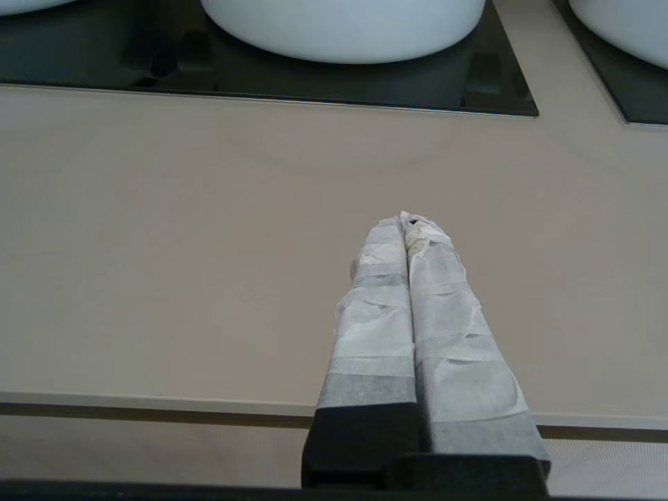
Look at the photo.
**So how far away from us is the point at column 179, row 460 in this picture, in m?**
0.240

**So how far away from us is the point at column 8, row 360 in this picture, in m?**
0.250

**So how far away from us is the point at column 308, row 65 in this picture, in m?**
0.432

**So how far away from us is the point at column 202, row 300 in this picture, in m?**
0.272

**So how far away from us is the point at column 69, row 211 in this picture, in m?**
0.319

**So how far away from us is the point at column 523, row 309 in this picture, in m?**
0.265

